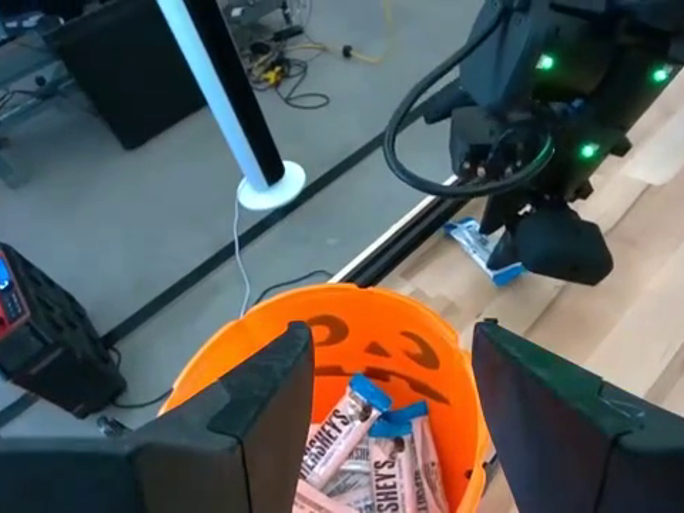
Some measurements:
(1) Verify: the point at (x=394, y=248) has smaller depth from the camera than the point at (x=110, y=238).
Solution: Yes.
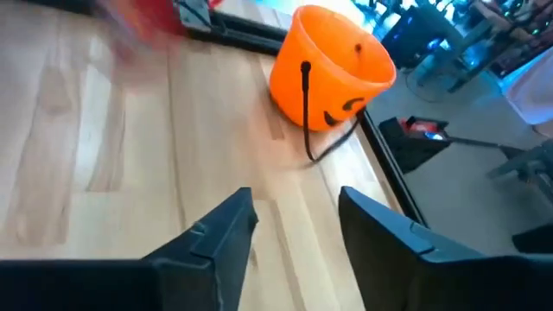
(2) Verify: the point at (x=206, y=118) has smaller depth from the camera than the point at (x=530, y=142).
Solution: Yes.
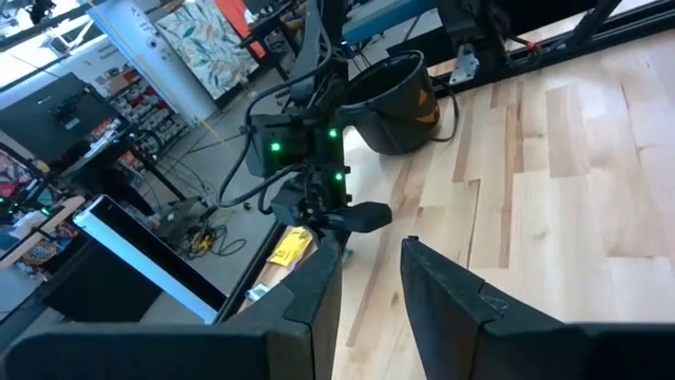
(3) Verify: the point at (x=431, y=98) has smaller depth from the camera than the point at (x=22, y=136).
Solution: Yes.
